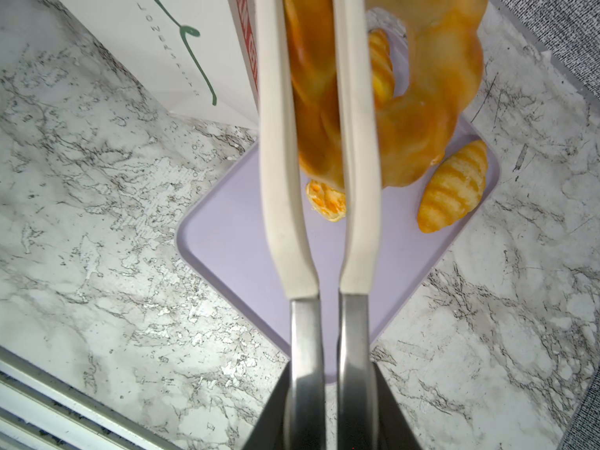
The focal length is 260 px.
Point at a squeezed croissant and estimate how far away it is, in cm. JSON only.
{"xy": [454, 190], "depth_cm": 33.0}
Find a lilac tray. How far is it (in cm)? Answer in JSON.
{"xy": [221, 241], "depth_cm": 32.0}
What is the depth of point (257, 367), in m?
0.33
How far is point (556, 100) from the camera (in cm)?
41.2
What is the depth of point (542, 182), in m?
0.41
